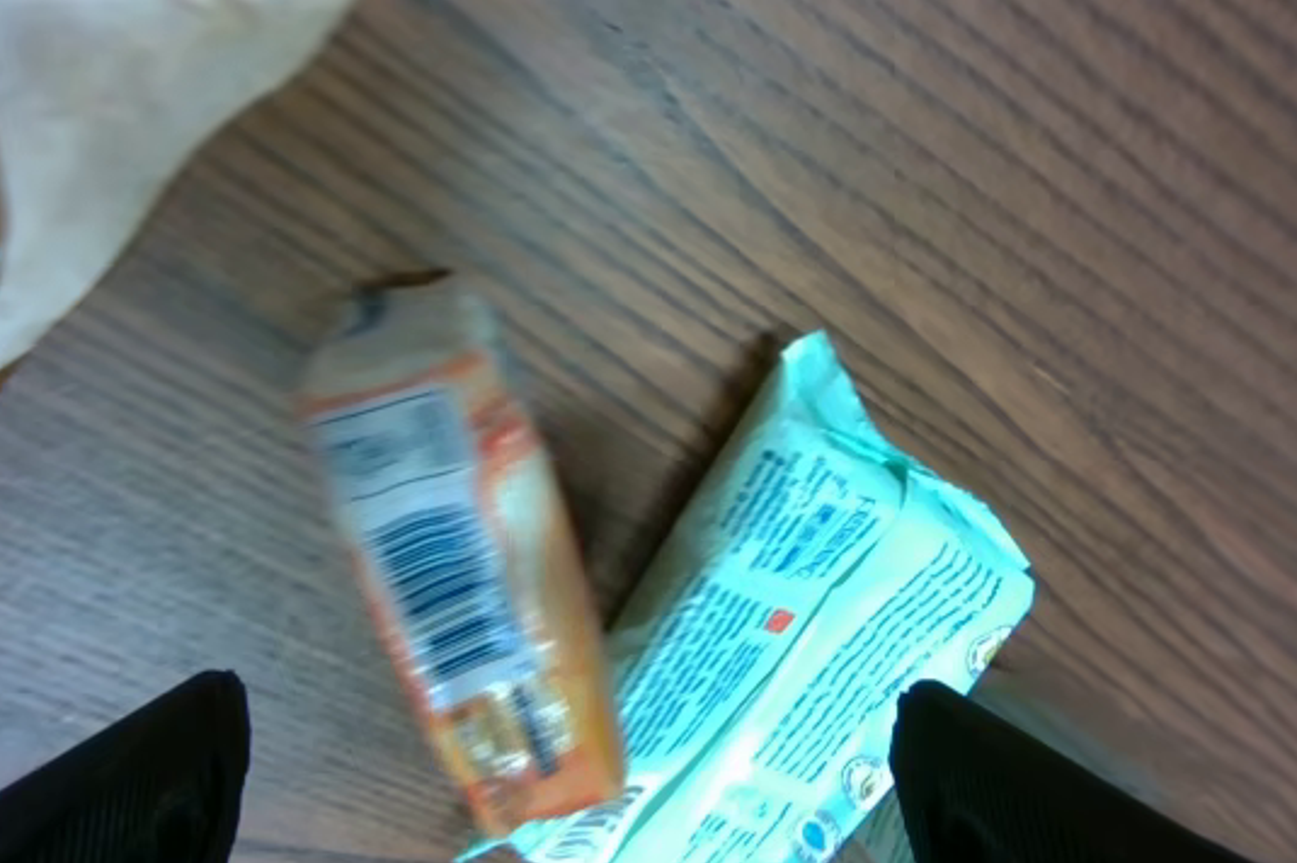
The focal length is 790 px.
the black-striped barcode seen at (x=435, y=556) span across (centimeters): 1.3
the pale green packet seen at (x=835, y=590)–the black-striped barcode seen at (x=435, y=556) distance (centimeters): 8.6
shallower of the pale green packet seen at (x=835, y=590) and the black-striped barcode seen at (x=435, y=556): black-striped barcode
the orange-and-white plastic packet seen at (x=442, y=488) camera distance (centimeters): 9.4
